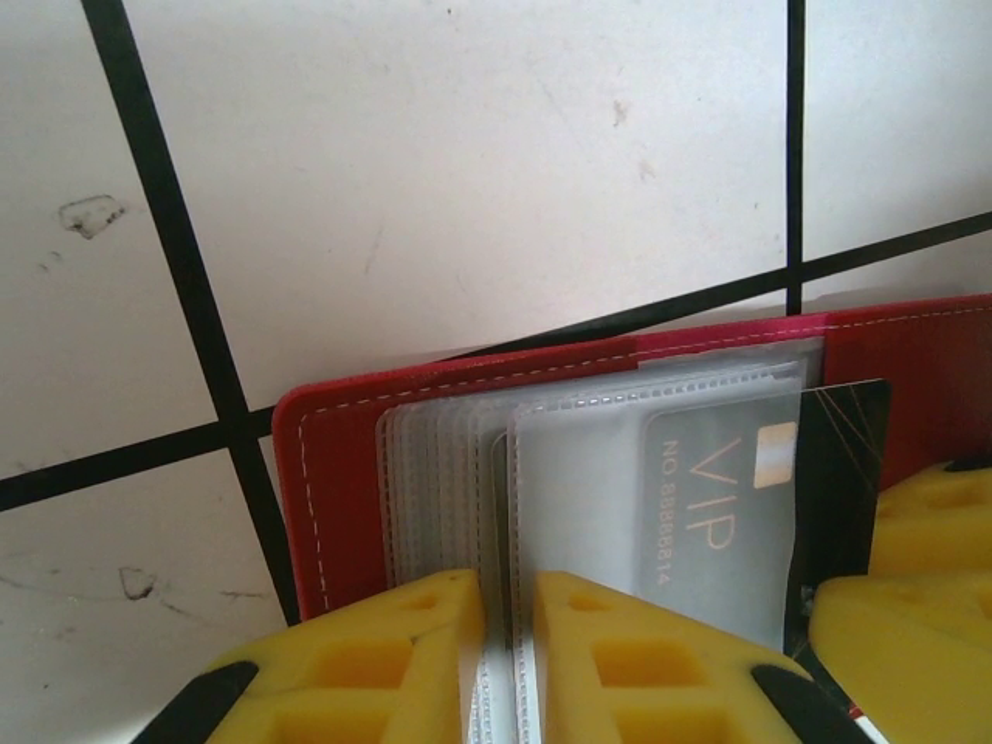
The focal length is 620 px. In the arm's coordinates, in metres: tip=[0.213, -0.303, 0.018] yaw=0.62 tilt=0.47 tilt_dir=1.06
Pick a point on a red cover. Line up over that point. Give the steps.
Red cover: pixel (927, 347)
Where the gripper would land: (502, 599)
Error right in the picture ≈ 0.098 m
Error up in the picture ≈ 0.029 m
Picture right, in the arm's axes = (cos(yaw), sin(yaw)) = (cos(0.62), sin(0.62)) = (0.814, 0.581)
Picture up, in the arm's axes = (-sin(yaw), cos(yaw)) = (-0.581, 0.814)
Move = error right * picture right + error up * picture up = 0.098 * (0.814, 0.581) + 0.029 * (-0.581, 0.814) = (0.063, 0.081) m
Target = tip + move = (0.213, -0.303) + (0.063, 0.081) = (0.276, -0.222) m
Distance to move = sqrt(0.063^2 + 0.081^2) = 0.103 m
Lined up before the move (within 0.02 m)? 0.103 >= 0.02, so no
